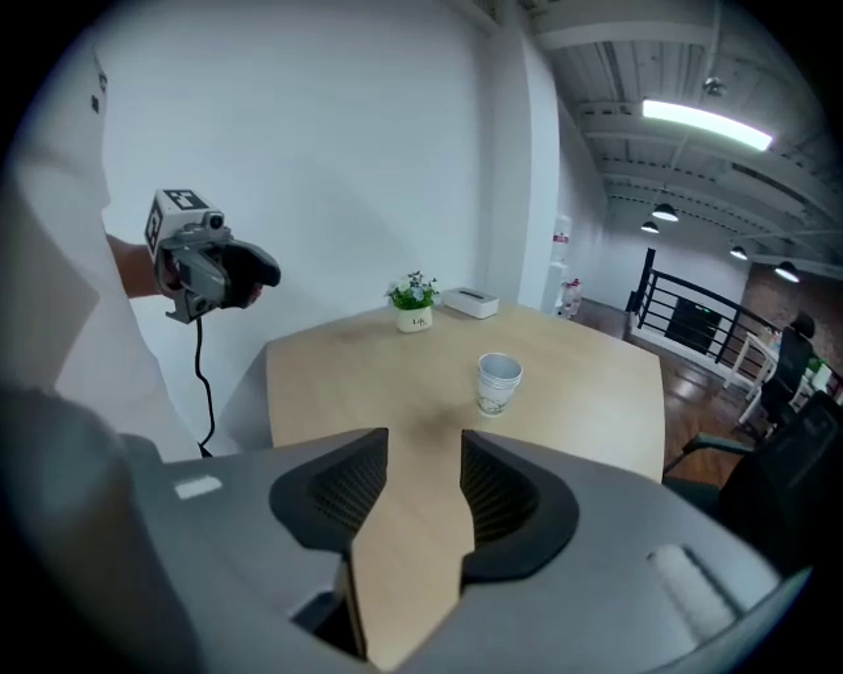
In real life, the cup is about eleven centimetres long.
